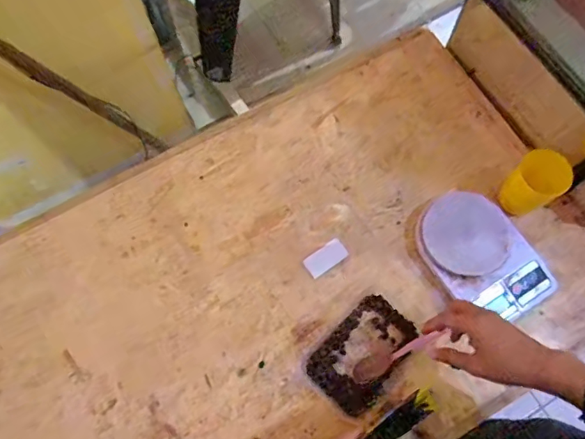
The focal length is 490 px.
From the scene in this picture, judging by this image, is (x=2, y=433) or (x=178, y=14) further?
(x=178, y=14)

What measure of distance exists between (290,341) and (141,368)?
0.696 feet

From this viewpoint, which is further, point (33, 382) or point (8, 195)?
point (8, 195)

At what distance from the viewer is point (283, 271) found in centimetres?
72.9

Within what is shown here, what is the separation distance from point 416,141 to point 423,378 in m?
0.37

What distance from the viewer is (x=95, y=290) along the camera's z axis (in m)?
0.72

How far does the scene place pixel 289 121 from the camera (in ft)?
2.66

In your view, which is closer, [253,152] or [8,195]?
[253,152]

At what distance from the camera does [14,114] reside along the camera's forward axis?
1.24 m

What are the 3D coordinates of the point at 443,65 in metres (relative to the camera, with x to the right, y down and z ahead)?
(0.261, -0.265, 0.839)

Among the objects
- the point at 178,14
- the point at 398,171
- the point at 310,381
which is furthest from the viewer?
the point at 178,14

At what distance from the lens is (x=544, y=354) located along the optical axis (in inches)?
20.51

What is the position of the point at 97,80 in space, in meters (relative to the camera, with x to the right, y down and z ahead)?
(-0.573, -0.408, 1.427)

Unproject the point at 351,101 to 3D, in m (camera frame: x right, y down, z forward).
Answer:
(0.099, -0.200, 0.822)

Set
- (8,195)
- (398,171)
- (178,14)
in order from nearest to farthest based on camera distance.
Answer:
(398,171) → (8,195) → (178,14)

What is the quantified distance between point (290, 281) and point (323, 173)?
183mm

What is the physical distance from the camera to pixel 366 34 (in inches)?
73.99

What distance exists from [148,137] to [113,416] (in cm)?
90.9

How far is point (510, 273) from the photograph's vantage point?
0.69 meters

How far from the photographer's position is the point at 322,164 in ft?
2.58

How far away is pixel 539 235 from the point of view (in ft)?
2.39

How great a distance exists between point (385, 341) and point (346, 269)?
0.12m

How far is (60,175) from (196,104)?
50.0 centimetres
